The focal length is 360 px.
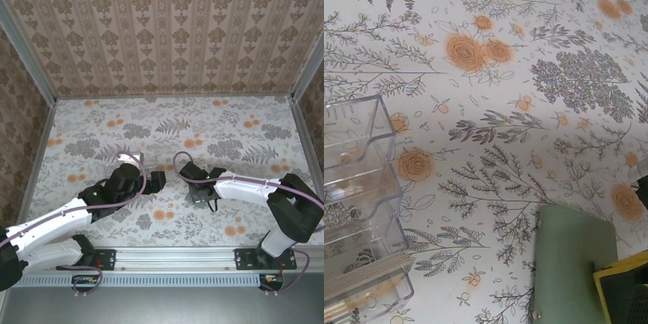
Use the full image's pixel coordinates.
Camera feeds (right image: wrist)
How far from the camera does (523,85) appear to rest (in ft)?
1.256

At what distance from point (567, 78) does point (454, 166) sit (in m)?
0.197

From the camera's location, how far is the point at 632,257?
0.910ft

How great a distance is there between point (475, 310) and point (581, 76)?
29.8 centimetres

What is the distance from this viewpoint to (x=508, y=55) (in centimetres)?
39.2

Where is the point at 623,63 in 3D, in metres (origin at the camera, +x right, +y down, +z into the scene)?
(0.176, -0.127, 0.492)

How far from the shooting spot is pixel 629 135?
16.84 inches

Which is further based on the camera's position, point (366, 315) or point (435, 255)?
point (435, 255)

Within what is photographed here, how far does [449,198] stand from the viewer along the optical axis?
28.4 cm

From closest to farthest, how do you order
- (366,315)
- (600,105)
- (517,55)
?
(366,315), (517,55), (600,105)

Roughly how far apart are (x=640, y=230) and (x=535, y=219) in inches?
4.87

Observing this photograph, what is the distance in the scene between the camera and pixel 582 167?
1.214 ft

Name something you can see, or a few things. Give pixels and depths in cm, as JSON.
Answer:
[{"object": "card holder", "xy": [567, 277], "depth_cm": 28.8}]

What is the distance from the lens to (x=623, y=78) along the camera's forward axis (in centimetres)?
47.6

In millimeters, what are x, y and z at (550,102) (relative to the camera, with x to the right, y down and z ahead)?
(67, -62, 391)

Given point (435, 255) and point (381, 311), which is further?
point (435, 255)

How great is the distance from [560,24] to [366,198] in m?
0.339

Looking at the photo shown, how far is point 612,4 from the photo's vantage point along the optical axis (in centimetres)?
55.0
